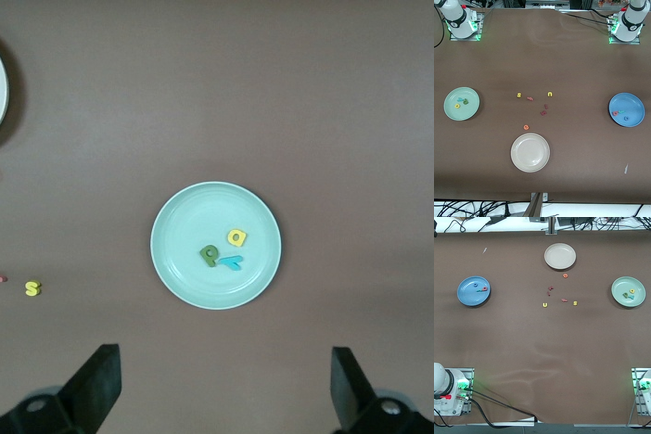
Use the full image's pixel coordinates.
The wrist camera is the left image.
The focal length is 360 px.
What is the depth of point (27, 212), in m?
0.576
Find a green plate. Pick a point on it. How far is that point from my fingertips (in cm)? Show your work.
Where the fingertips would meet: pixel (229, 354), depth ≈ 16.4 cm
Green plate: pixel (180, 270), depth ≈ 57.2 cm
Forward = object depth - fingertip depth = 57.2 - 16.4 = 40.8 cm
Right of the fingertips ≈ -10.4 cm
Down from the fingertips ≈ 1.4 cm
Total distance = sqrt(forward^2 + right^2 + down^2) = sqrt(40.8^2 + (-10.4)^2 + 1.4^2) = 42.1 cm
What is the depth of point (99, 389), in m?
0.129
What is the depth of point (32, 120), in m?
0.554
